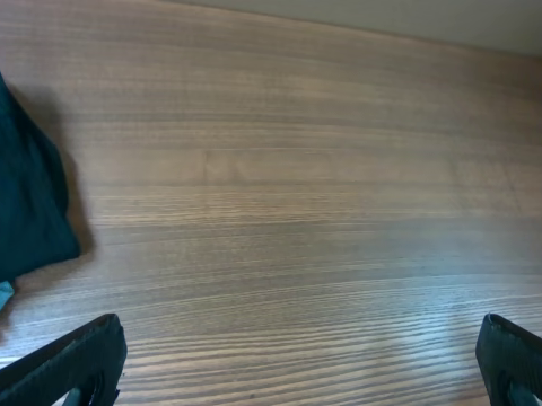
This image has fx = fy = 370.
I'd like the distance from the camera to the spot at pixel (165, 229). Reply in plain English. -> It's about 16.2 in away.
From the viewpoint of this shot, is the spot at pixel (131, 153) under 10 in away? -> No
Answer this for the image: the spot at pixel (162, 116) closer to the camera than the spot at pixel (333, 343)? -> No
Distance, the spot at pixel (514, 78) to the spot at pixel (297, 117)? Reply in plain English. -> 19.7 in
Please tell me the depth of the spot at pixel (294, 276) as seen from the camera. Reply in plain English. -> It's roughly 16.3 in from the lens.
